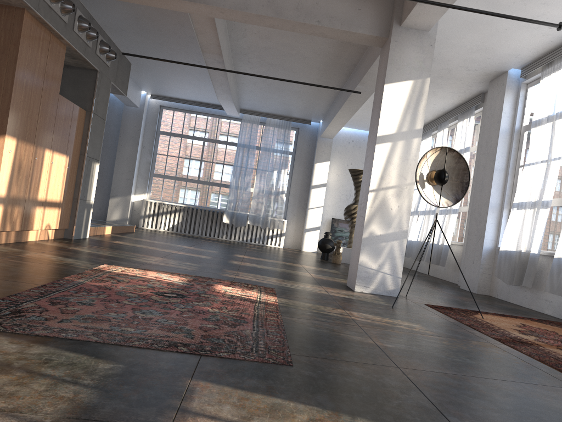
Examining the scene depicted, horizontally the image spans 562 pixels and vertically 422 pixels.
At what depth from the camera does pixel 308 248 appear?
14773 millimetres

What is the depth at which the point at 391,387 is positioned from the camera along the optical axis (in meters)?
2.40

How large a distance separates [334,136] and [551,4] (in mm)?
8336

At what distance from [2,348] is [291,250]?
11.8 m

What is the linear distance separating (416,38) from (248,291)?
13.0 feet

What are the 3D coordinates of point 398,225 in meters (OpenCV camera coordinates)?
(1.26, 0.04, 6.29)

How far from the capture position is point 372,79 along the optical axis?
8.56m

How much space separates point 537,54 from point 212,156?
9657mm

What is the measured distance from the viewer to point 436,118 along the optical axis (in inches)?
493

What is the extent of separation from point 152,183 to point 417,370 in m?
13.1

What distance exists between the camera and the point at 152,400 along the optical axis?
1.81 m

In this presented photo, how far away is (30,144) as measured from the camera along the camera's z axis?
20.0 feet

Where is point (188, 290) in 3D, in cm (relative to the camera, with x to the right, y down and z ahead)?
(-100, 61, 431)

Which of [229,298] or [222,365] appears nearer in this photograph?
[222,365]

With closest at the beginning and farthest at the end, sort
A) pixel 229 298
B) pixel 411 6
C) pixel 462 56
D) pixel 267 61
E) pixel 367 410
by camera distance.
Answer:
pixel 367 410
pixel 229 298
pixel 411 6
pixel 462 56
pixel 267 61

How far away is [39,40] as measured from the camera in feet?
19.5

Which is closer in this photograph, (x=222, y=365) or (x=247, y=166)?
(x=222, y=365)

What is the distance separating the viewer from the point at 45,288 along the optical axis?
11.6 feet

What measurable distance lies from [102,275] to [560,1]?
6223 millimetres

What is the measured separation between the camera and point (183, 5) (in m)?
6.36

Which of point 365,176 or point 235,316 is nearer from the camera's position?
point 235,316

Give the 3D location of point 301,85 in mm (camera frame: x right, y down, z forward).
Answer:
(-18, -3163, 11300)

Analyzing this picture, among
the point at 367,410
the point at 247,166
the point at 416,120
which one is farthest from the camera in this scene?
the point at 247,166
